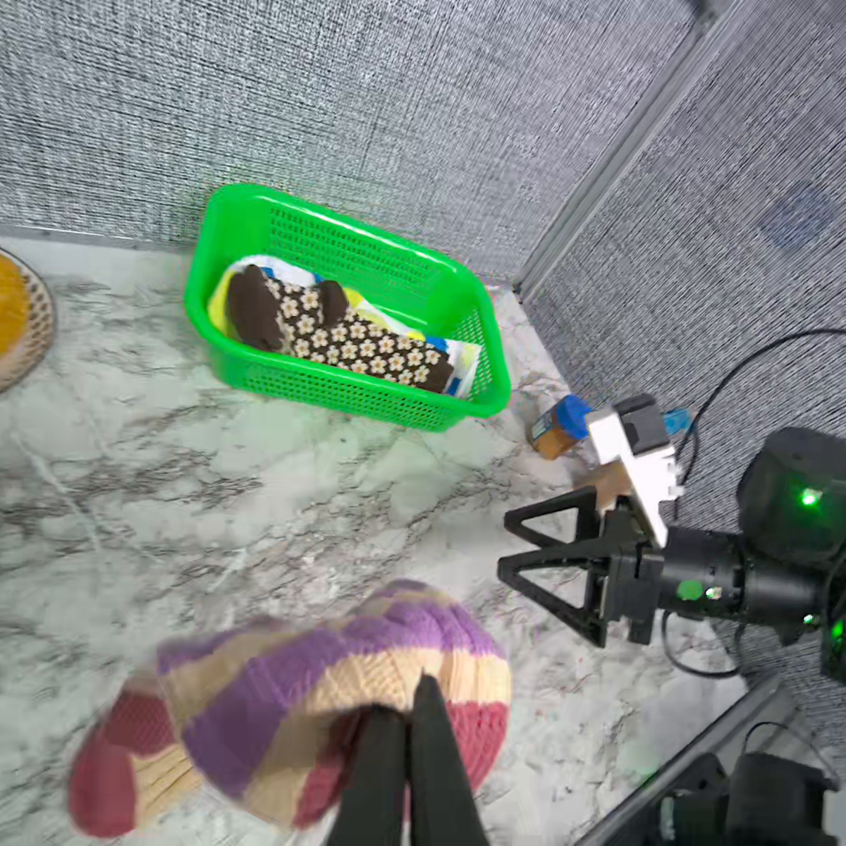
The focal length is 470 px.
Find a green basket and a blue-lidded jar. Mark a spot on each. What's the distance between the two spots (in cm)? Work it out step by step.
Green basket: at (257, 221), depth ≈ 59.5 cm
Blue-lidded jar: at (558, 430), depth ≈ 64.4 cm
Gap in the image plane ≈ 46.5 cm
Depth gap = 64.4 − 59.5 = 4.9 cm
Total distance = √(gap in the image plane² + depth gap²) = √(46.5² + 4.9²) = 46.8 cm
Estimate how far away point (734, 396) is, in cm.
66.9
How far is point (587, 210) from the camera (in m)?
0.825
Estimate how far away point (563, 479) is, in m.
0.678
